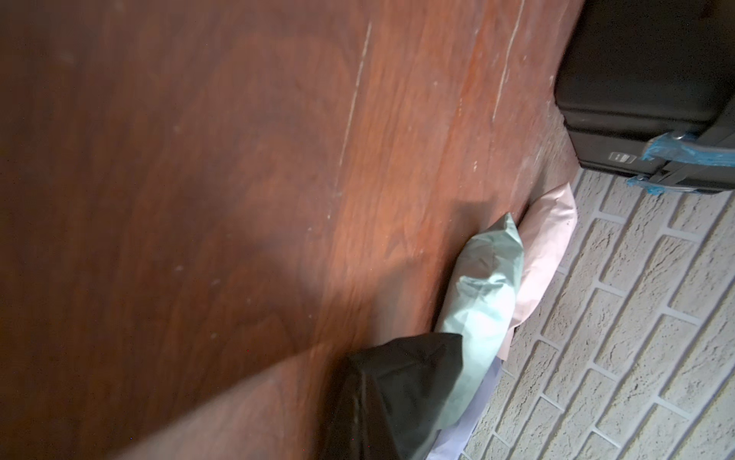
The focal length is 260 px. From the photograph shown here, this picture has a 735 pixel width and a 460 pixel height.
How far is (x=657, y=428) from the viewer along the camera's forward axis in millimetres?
451

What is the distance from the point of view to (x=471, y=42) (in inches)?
4.17

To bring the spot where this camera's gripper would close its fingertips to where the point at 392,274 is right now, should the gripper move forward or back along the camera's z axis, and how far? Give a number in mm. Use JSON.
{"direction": "forward", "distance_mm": 29}

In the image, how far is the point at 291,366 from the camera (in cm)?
9.4

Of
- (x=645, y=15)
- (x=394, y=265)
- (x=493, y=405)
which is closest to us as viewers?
(x=394, y=265)

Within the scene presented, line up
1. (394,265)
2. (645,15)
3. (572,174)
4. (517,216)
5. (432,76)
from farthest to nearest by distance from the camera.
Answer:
(572,174)
(517,216)
(645,15)
(394,265)
(432,76)

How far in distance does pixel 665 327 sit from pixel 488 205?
1.720ft

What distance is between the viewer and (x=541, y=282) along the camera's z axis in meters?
0.265

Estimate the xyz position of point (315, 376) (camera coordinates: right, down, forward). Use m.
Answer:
(-0.019, 0.054, 0.107)

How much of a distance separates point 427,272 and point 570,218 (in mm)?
202

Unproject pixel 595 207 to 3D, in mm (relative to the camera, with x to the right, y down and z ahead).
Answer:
(452, -55, 499)

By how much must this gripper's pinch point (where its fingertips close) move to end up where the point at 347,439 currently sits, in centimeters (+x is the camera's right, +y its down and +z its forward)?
(-0.4, -0.3, -3.1)

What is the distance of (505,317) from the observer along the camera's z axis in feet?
0.530

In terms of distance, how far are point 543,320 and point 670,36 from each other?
533 mm

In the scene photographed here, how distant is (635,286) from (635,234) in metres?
0.087

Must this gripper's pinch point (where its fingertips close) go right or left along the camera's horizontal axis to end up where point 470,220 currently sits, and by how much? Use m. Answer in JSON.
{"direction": "right", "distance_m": 0.073}

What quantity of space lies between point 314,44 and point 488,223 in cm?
18.5

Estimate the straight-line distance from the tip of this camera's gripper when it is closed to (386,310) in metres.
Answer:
0.042

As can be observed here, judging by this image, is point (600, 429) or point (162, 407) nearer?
point (162, 407)

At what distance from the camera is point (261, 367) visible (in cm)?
8.4

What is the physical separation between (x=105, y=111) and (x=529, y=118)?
0.746 ft

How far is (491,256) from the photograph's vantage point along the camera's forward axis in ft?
0.510

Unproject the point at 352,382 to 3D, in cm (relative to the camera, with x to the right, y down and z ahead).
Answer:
(-0.3, 4.6, 8.8)

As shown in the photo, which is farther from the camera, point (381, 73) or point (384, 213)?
point (384, 213)

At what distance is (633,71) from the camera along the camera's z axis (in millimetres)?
168

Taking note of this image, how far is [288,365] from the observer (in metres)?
0.093

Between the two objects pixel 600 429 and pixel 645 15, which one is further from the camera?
pixel 600 429
